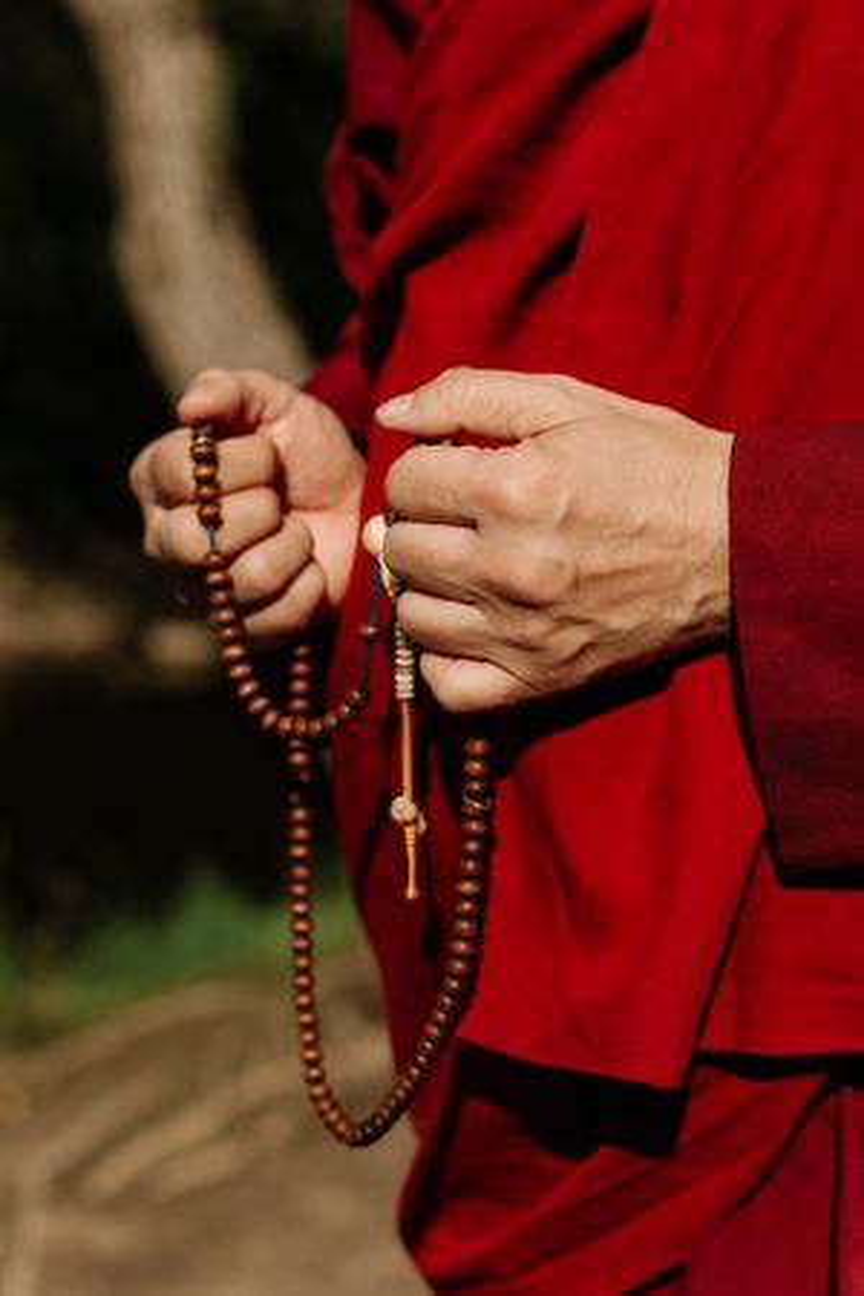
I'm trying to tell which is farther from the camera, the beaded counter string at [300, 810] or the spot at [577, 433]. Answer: The beaded counter string at [300, 810]
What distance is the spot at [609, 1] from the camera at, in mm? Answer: 920 mm
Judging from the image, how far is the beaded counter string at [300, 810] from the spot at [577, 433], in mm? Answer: 231 mm
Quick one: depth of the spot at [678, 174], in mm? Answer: 888 mm
